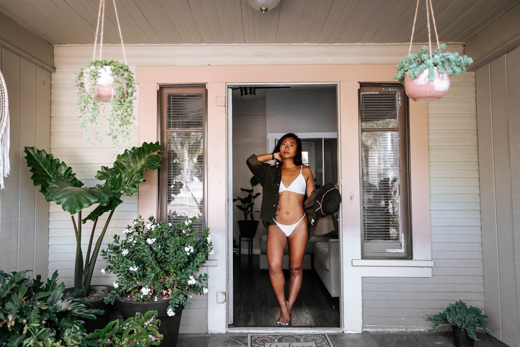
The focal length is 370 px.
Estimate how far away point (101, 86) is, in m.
2.252
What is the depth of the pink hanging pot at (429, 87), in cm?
202.7
